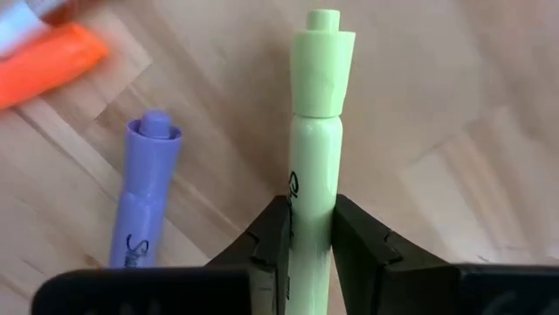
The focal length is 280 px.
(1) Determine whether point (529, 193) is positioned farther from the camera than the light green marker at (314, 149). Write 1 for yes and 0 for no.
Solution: 1
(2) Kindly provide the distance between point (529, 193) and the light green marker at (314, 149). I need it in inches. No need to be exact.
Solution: Around 4 in
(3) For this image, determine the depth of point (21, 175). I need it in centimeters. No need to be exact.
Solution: Around 12 cm
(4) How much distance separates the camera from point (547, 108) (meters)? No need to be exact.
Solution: Around 0.10 m
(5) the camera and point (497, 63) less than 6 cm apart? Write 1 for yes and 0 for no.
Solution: 0
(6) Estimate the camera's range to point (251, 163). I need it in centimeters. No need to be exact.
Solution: Around 11 cm
